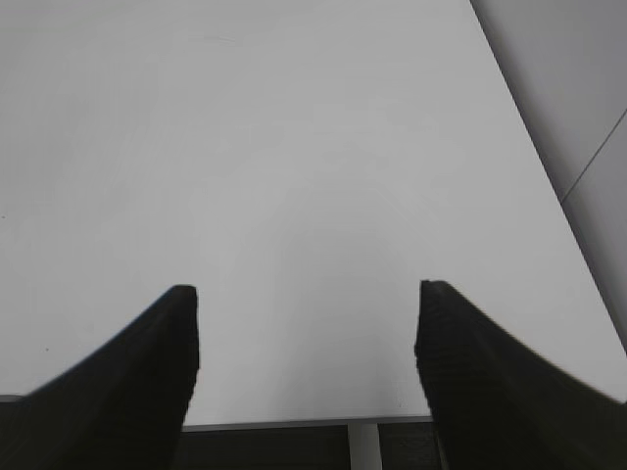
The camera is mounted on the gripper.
Prompt: From the camera, how far is the spot at pixel (x=384, y=255)? Measure in centimeters.
Response: ~40.9 centimetres

Prompt: How much farther into the scene does the spot at pixel (x=265, y=361) lie than the spot at pixel (x=118, y=365)? Measure in centimeters.
Response: ~27.3 centimetres

Prompt: Is the spot at pixel (x=306, y=205) less than 20 centimetres out from the lens? (Y/N)
Response: N

Prompt: Compute the depth of the spot at pixel (x=201, y=16) in camera coordinates. Measure in centimeters.
Response: ~59.7 centimetres

Prompt: What's the spatial distance between the spot at pixel (x=384, y=255) and the spot at pixel (x=514, y=294)? Measure in centimeters.
Response: ~10.8 centimetres

Prompt: Along the viewing direction, how far away is the spot at pixel (x=446, y=138)? Measure in centimeters.
Response: ~48.9 centimetres

Prompt: How far is the spot at pixel (x=514, y=294) from where the picture was taken? Measure in centimeters.
Response: ~39.0 centimetres

